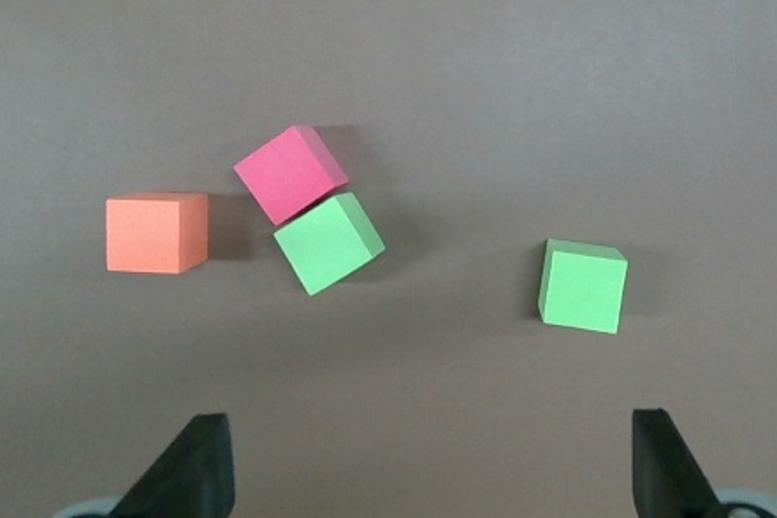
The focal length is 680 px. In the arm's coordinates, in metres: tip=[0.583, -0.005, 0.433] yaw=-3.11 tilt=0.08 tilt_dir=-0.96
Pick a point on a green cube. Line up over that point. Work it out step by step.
Green cube: pixel (329, 243)
Going straight down, the gripper lands at: (482, 214)
Offset right in the image ~ -0.119 m
Offset up in the image ~ -0.013 m
Image right, in the arm's axes = (cos(yaw), sin(yaw)) = (cos(-3.11), sin(-3.11)) = (-1.000, -0.032)
Image up, in the arm's axes = (-sin(yaw), cos(yaw)) = (0.032, -1.000)
Move = offset right * image right + offset up * image up = -0.119 * (-1.000, -0.032) + (-0.013) * (0.032, -1.000) = (0.119, 0.017) m
Target = tip + move = (0.583, -0.005) + (0.119, 0.017) = (0.702, 0.012) m
Distance to move = sqrt(0.119**2 + 0.017**2) = 0.120 m
Already lined up (within 0.02 m)? 0.120 >= 0.02, so no
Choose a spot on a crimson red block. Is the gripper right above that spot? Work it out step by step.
Crimson red block: pixel (290, 172)
Going straight down, the gripper lands at: (482, 214)
Offset right in the image ~ -0.150 m
Offset up in the image ~ 0.043 m
Image right, in the arm's axes = (cos(yaw), sin(yaw)) = (cos(-3.11), sin(-3.11)) = (-1.000, -0.032)
Image up, in the arm's axes = (-sin(yaw), cos(yaw)) = (0.032, -1.000)
Move = offset right * image right + offset up * image up = -0.150 * (-1.000, -0.032) + 0.043 * (0.032, -1.000) = (0.151, -0.038) m
Target = tip + move = (0.583, -0.005) + (0.151, -0.038) = (0.734, -0.043) m
Distance to move = sqrt(0.151**2 + (-0.038)**2) = 0.156 m
Lined up (within 0.02 m)? 0.156 >= 0.02, so no
